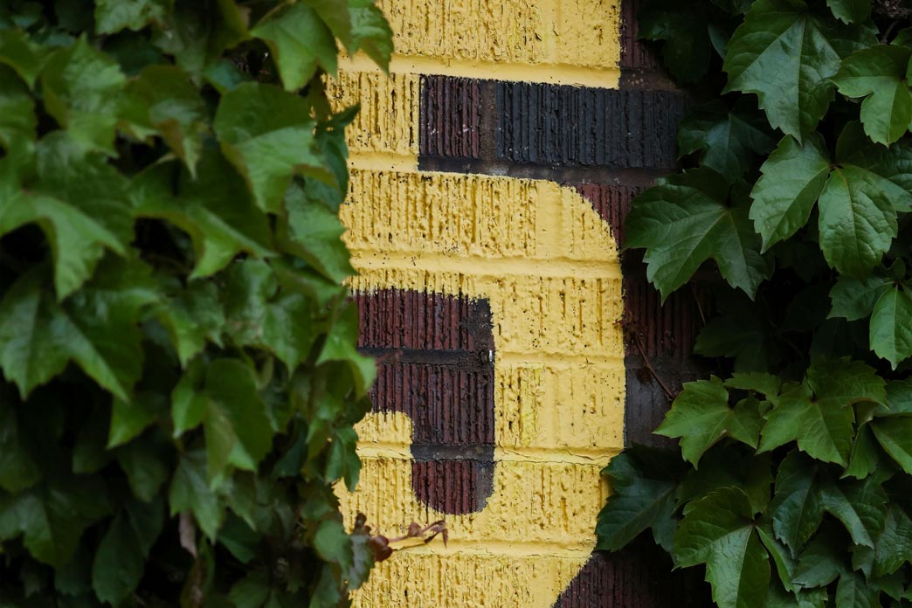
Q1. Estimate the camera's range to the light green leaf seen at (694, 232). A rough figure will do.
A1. around 1182 mm

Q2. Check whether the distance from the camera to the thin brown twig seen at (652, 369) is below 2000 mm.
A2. yes

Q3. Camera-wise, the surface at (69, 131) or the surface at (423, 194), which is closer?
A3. the surface at (69, 131)

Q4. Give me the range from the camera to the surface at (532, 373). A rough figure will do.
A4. around 1191 mm

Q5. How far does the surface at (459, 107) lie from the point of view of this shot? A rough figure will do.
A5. around 1195 mm

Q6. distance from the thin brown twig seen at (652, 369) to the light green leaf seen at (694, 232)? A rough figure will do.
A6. around 108 mm

